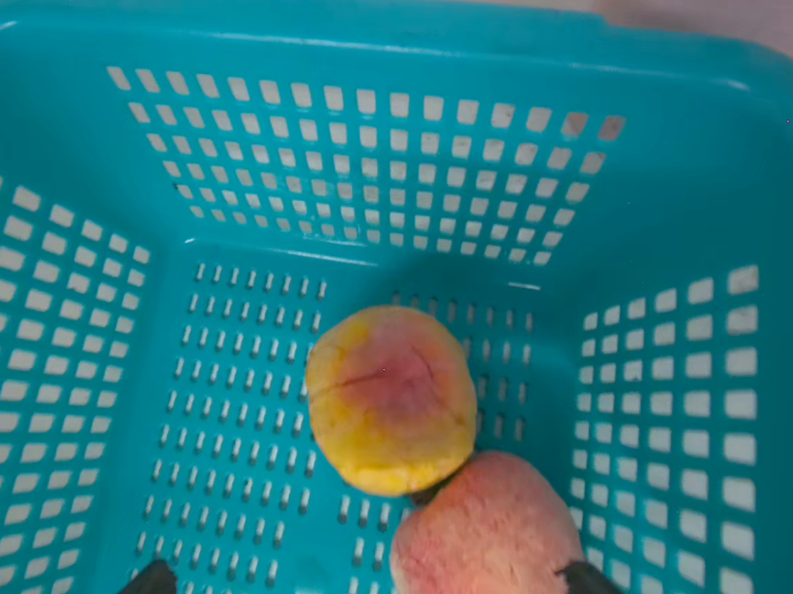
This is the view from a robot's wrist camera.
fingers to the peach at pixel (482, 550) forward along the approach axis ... 37 millimetres.
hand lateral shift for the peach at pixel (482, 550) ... Right by 37 millimetres.
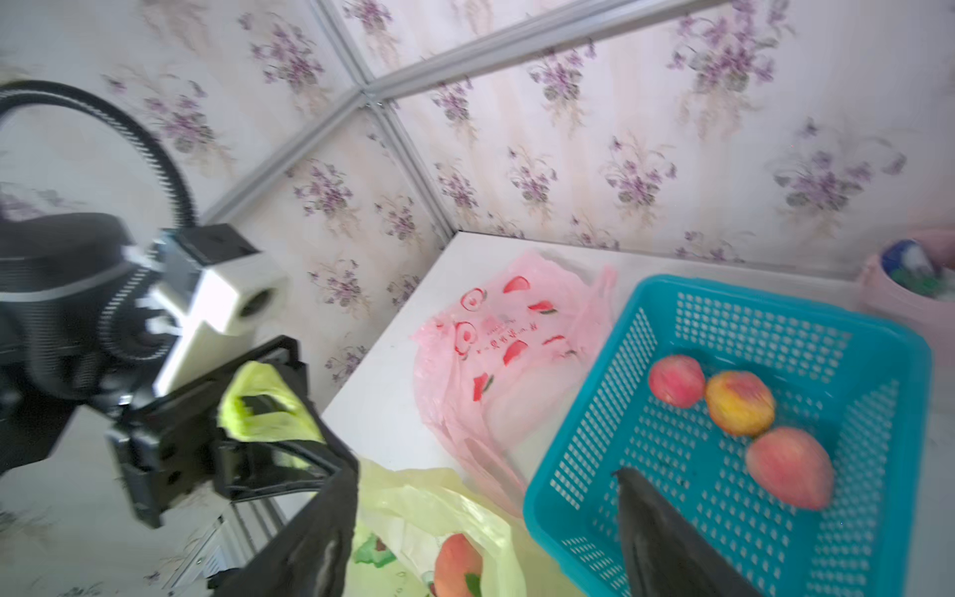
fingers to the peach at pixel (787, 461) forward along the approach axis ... 169 millimetres.
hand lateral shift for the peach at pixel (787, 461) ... Right by 303 millimetres.
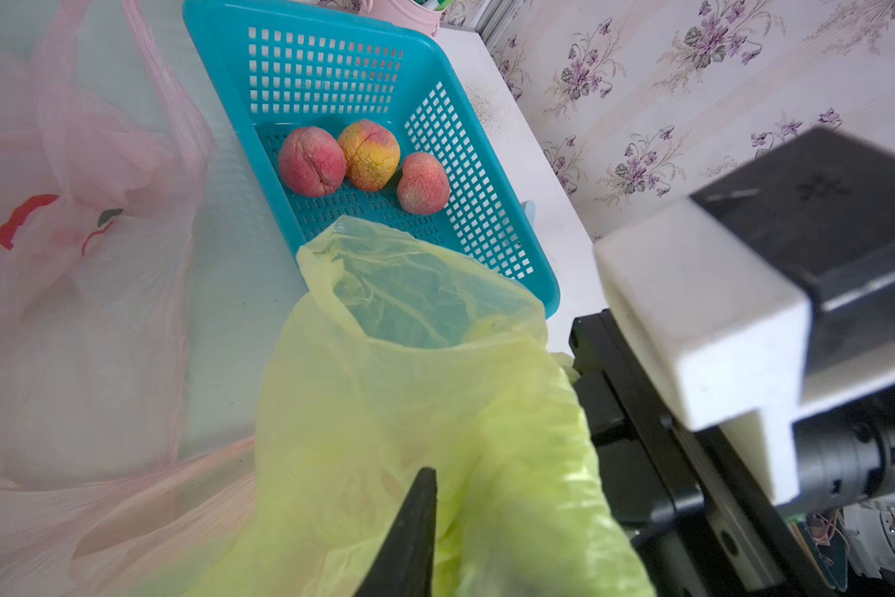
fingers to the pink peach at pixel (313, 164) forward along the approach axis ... 278 millimetres.
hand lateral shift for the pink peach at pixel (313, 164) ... Left by 152 millimetres.
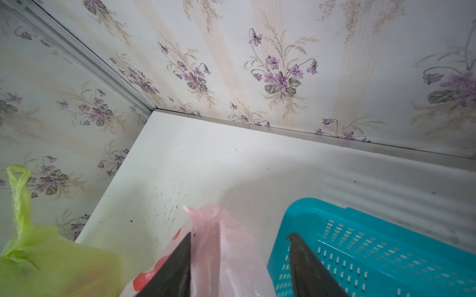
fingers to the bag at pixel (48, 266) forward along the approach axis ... 104 millimetres.
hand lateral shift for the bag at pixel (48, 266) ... Left by 327 millimetres.
